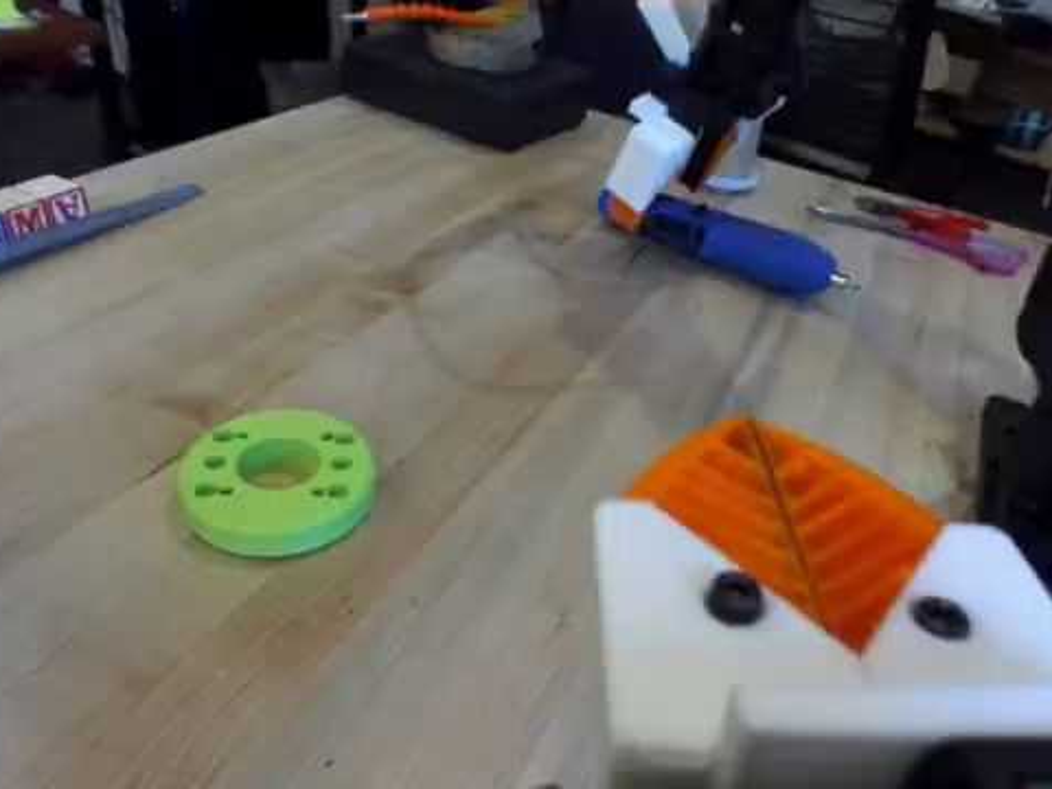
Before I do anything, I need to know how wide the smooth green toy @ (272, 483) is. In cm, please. Around 8.8 cm.
